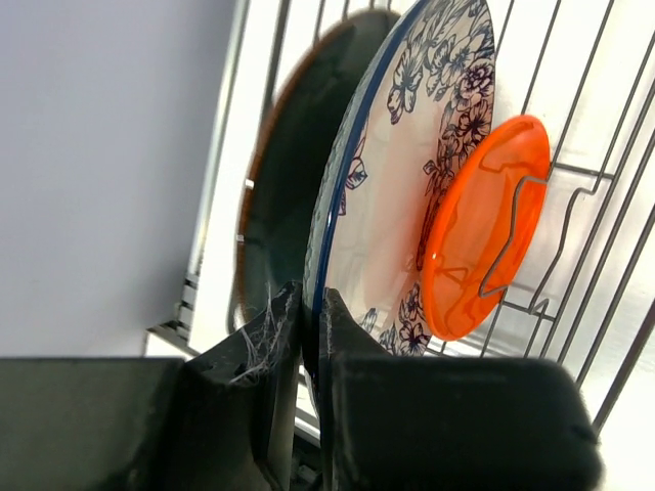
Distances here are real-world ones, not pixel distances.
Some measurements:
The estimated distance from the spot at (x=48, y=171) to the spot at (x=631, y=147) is 0.454 m.
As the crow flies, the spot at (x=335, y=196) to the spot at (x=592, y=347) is 0.298 m.
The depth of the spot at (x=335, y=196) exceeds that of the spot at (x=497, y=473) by 0.086 m.
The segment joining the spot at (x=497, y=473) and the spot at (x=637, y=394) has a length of 0.366 m.
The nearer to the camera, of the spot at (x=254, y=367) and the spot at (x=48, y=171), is the spot at (x=254, y=367).
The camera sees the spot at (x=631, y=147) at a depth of 0.283 m.
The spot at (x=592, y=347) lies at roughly 0.311 m from the camera.
